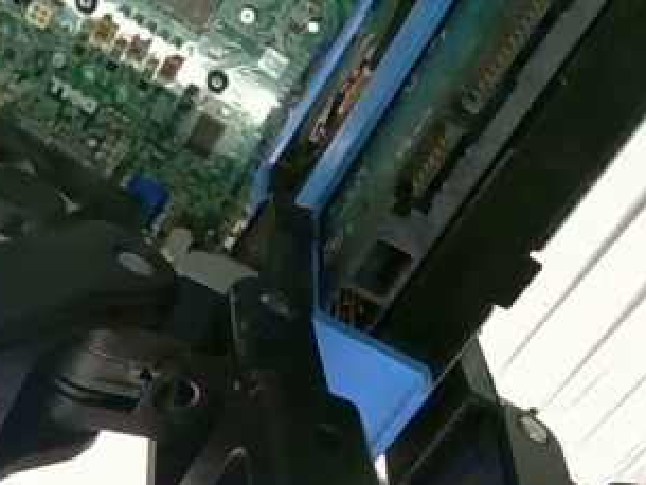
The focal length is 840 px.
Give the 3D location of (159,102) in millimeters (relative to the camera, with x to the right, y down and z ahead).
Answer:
(-87, -73, 453)

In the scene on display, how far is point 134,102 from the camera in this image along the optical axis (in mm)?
453

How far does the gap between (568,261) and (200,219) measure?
0.718 ft

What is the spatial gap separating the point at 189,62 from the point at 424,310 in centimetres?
33.9

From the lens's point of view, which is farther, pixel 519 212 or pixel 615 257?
pixel 615 257

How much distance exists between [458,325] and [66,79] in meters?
0.37

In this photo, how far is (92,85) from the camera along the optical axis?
450 mm

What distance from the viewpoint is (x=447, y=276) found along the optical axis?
13.0 centimetres

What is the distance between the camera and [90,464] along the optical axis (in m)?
0.57

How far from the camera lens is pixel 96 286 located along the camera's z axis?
10.5 cm

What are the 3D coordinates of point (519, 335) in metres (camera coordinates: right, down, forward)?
(0.123, 0.059, 0.527)

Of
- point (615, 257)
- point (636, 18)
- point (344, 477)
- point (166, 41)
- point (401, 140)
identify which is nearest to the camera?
point (344, 477)

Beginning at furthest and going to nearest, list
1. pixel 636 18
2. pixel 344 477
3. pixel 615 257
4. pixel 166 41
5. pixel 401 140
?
pixel 615 257, pixel 166 41, pixel 401 140, pixel 636 18, pixel 344 477

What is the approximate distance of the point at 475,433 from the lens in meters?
0.13

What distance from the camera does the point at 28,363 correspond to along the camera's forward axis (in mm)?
97

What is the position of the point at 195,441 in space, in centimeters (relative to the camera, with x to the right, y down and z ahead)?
(-1.7, 2.7, 11.1)

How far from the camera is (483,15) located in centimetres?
12.5

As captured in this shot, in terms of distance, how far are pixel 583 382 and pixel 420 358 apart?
1.444 feet

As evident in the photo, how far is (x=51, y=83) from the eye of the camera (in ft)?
1.48

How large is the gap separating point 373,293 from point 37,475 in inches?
20.40

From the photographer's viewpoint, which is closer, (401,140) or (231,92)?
(401,140)

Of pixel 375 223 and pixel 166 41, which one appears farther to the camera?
pixel 166 41

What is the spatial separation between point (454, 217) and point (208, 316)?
0.129ft
